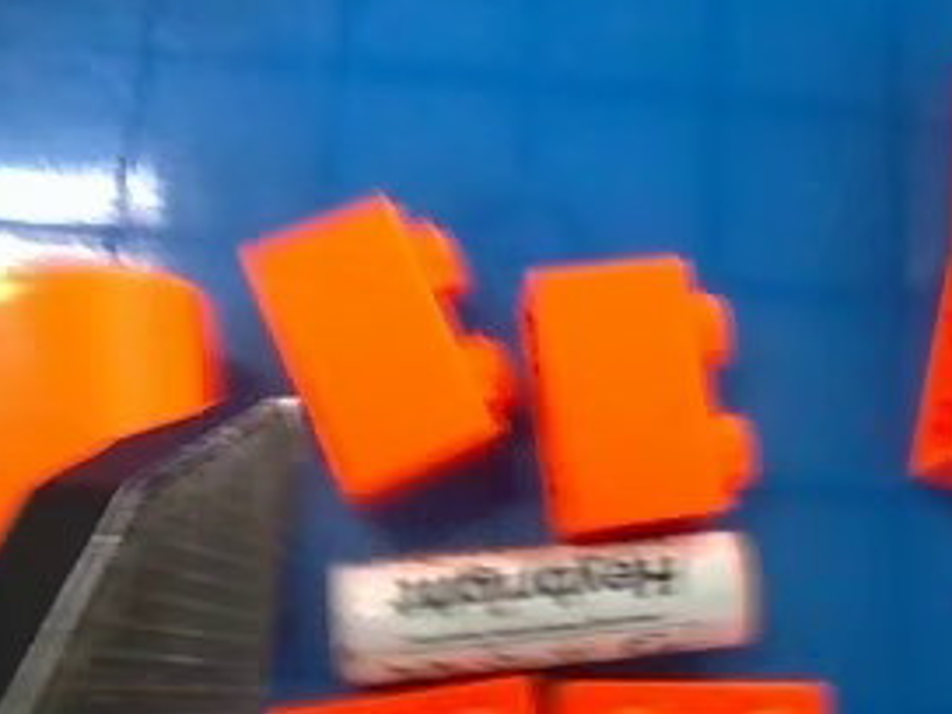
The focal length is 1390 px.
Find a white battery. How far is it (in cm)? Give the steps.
Position in the image: (512, 610)
Opposite edges: (335, 627), (756, 587)
Span in pixels = √((756 - 335)² + (627 - 587)²) = 423 px
Real span ≈ 4.6 cm
Distance from the camera = focal length × real span / span in pixels = 1390 × 4.6 / 423 = 15.1 cm
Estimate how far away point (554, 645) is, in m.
0.147
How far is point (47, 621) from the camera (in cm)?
6.8
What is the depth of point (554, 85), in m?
0.176
